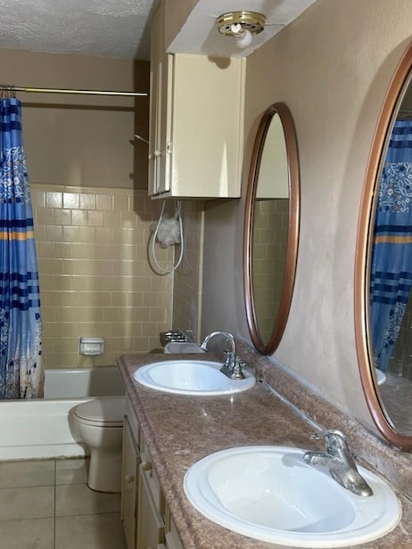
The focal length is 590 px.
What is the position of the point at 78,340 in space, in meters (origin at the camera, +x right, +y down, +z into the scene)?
(-0.87, 0.45, 3.98)

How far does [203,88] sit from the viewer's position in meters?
2.46

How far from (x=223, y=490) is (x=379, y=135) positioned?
910mm

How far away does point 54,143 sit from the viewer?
12.5ft

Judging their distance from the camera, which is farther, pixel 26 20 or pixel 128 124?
pixel 128 124

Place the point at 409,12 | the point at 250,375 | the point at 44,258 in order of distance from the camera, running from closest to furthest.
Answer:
the point at 409,12, the point at 250,375, the point at 44,258

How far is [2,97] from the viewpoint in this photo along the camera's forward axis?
3.28m

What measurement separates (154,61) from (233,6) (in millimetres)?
993

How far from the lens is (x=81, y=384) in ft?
12.7

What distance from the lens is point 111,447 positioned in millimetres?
2846

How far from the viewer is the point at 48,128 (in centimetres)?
380

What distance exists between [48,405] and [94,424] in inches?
22.1

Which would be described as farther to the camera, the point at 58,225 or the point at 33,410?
the point at 58,225

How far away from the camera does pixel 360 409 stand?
1.55 metres

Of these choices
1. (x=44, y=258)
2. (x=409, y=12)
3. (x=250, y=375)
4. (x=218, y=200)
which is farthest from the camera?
(x=44, y=258)

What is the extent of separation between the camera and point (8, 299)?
10.8 feet

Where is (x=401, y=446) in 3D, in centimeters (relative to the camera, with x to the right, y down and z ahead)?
(43, 38, 131)

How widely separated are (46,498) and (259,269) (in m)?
1.58

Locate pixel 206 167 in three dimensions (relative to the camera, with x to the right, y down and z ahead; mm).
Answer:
(0, -442, 2511)

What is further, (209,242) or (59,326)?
(59,326)

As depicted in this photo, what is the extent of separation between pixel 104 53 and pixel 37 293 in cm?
159

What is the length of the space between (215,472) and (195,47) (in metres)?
1.62

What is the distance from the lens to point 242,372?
84.3 inches
